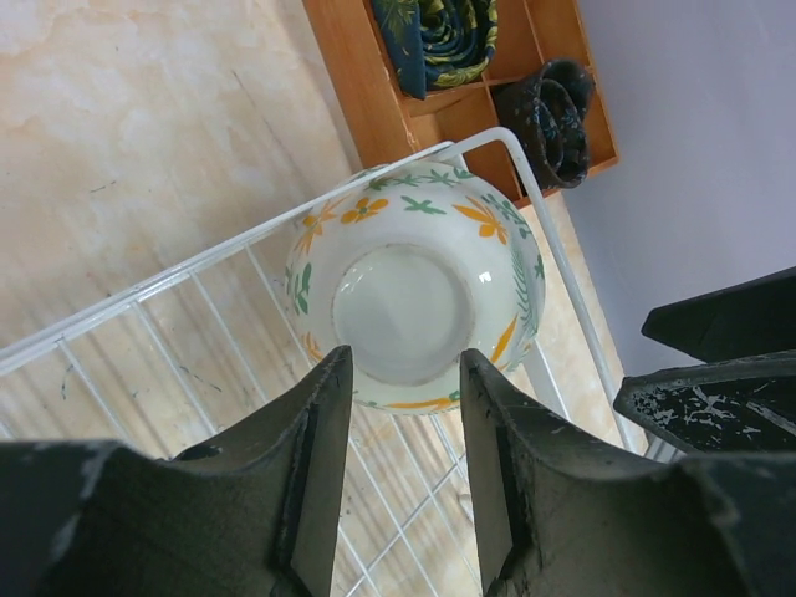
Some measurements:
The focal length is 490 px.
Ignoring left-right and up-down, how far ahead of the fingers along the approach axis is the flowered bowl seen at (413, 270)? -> Roughly 3.8 cm
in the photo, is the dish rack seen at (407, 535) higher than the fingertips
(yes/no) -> No
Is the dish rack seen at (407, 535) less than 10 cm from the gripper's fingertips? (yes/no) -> No
